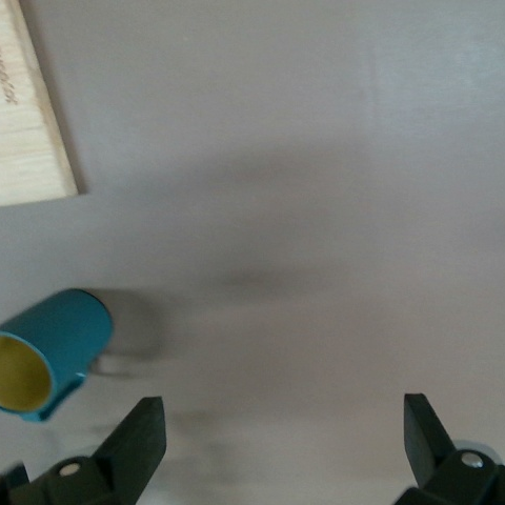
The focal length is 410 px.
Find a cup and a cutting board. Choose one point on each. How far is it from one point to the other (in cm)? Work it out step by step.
Cup: pixel (55, 342), depth ≈ 34.5 cm
Cutting board: pixel (20, 162), depth ≈ 37.1 cm
Gap across the image ≈ 16.7 cm
Depth gap = 37.1 - 34.5 = 2.6 cm
Distance = sqrt(gap across the image^2 + depth gap^2) = sqrt(16.7^2 + 2.6^2) = 16.9 cm
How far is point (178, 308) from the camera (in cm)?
41.3
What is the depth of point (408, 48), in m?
0.323
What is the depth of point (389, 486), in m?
0.457
